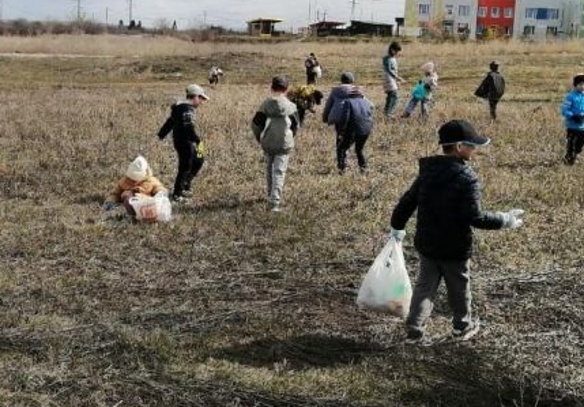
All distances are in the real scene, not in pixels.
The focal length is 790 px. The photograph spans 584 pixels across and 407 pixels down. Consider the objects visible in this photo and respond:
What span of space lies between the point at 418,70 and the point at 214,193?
2418 centimetres

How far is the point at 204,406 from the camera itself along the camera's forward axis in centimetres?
451

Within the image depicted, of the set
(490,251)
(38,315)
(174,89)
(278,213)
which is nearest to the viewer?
(38,315)

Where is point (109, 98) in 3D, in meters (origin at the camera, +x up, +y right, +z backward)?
(2.75, -4.77, -20.92)

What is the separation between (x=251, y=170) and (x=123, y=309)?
5516 millimetres

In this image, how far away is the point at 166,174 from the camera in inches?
448

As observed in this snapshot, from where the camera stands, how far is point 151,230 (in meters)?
8.37

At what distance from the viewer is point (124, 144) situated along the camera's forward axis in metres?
13.4

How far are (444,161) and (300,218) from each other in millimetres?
3854

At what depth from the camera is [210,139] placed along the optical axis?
13994 millimetres

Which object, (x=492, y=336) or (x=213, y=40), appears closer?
(x=492, y=336)

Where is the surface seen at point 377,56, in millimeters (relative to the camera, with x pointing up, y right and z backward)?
(8096, 4722, -43193)

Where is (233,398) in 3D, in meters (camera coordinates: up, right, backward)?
(-1.11, -0.33, -4.61)

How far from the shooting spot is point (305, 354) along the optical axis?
17.5 feet

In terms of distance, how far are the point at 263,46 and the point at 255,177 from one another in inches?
1677

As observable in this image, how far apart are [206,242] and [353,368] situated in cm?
329

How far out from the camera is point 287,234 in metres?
8.29

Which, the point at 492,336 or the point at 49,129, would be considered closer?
the point at 492,336

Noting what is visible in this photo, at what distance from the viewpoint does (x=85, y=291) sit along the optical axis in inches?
260

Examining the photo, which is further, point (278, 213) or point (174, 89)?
point (174, 89)

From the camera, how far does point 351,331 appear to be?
5.72 meters

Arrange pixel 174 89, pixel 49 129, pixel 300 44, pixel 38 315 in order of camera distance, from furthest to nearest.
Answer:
pixel 300 44 > pixel 174 89 > pixel 49 129 > pixel 38 315

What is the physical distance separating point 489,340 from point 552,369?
532 mm
